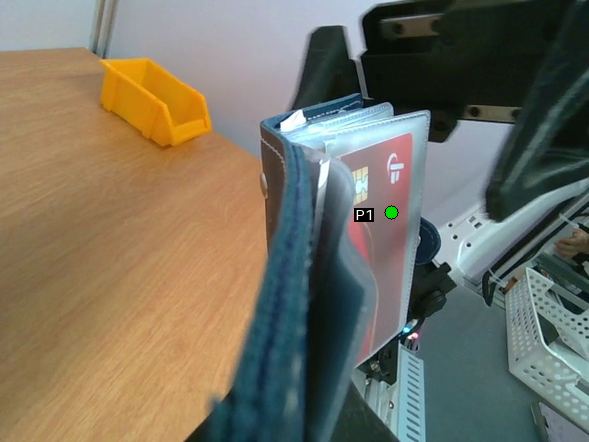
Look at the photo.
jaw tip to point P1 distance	5.2 cm.
